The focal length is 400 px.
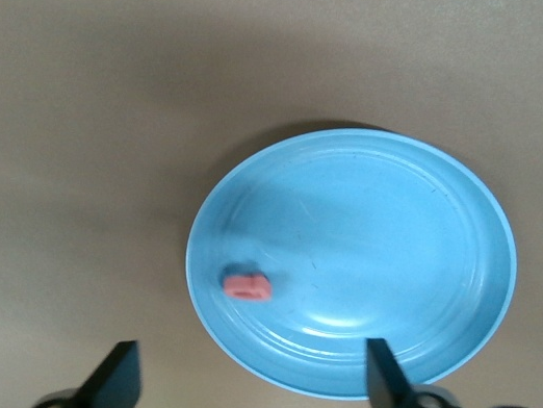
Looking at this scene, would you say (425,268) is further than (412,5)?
Yes

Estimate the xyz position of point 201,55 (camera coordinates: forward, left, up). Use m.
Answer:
(0.222, 0.039, 0.082)

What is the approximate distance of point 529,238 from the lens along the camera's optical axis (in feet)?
0.803

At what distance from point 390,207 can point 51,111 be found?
0.703 feet

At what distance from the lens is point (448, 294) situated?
258 mm

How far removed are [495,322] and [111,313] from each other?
0.882 feet

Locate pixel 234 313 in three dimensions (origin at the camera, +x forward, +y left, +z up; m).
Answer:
(0.283, 0.026, -0.077)

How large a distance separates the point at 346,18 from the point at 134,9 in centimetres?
11.3

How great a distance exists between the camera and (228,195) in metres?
0.236

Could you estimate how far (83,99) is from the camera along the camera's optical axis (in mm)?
241

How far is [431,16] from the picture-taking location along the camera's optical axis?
0.659 feet

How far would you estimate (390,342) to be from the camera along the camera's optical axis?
0.280 m

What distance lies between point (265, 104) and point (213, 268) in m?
0.110

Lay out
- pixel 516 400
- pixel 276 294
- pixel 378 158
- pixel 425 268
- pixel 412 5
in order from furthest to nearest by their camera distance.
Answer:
pixel 516 400 → pixel 276 294 → pixel 425 268 → pixel 378 158 → pixel 412 5

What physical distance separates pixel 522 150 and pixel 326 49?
125 millimetres

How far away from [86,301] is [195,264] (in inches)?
4.47

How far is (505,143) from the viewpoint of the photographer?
222 millimetres

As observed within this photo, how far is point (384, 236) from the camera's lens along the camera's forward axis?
25.0 cm

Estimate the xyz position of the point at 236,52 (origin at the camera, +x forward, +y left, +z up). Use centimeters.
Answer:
(21.9, 1.9, 8.3)

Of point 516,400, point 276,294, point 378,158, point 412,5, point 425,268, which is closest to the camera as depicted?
point 412,5

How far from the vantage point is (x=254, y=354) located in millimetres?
289

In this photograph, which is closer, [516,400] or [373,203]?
[373,203]
